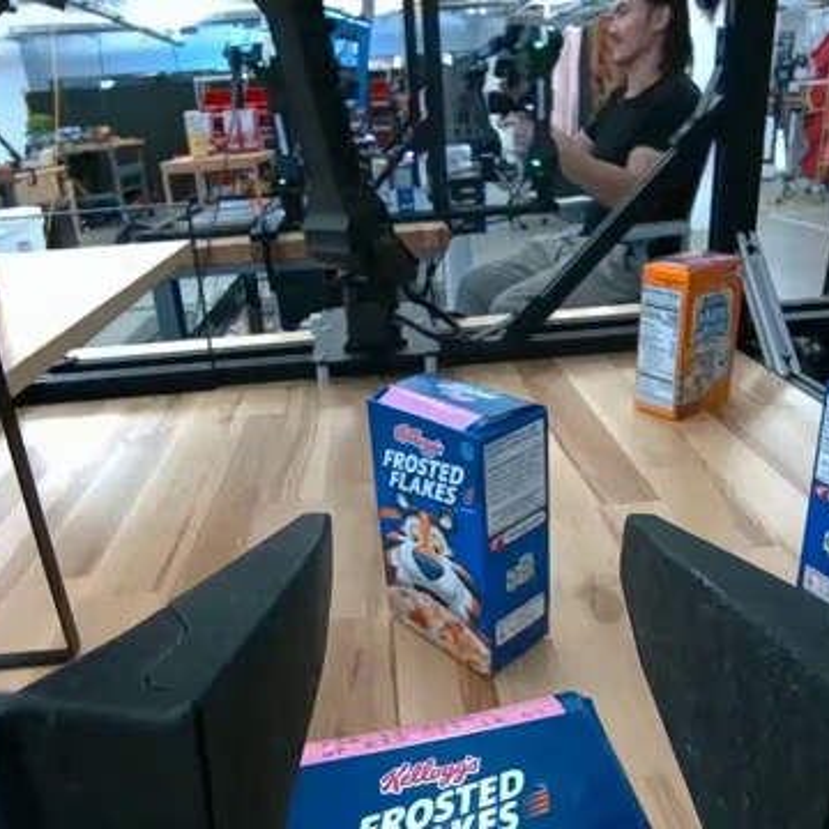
Please find the distance between the blue box at [510, 767] and the gripper's fingertips. Report lengths in centimetres. Reply in plain English.
Answer: The blue box at [510, 767] is located 5.3 cm from the end effector's fingertips.
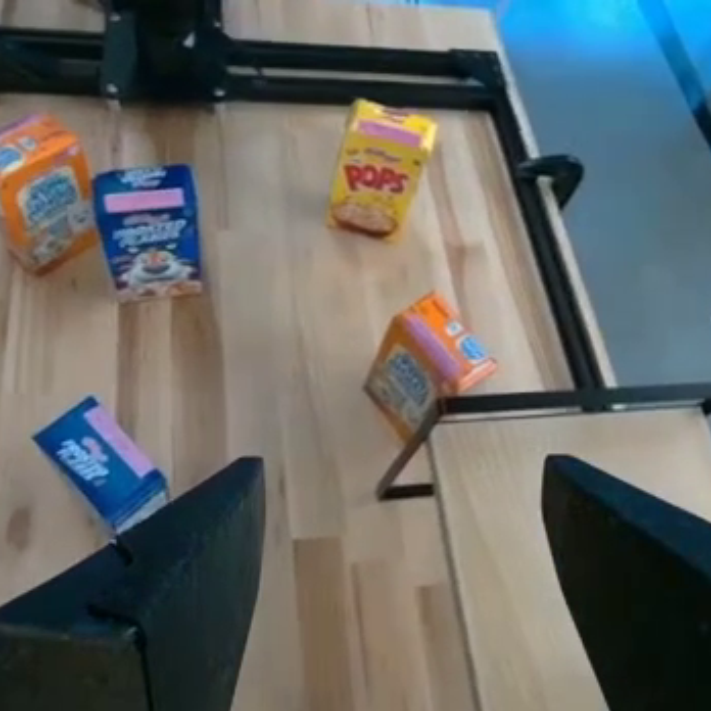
Please find the distance between the blue box at [144, 197] and the gripper's fingertips. Report lengths in centimetres. Reply in plain English.
Answer: The blue box at [144, 197] is located 42.9 cm from the end effector's fingertips.
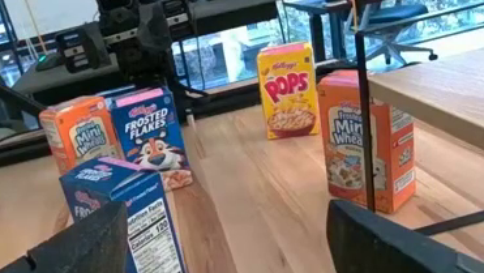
Please find the distance between the orange box at [390, 123] and the gripper's fingertips. Report lengths in centimetres. Reply in plain English.
Answer: The orange box at [390, 123] is located 29.5 cm from the end effector's fingertips.
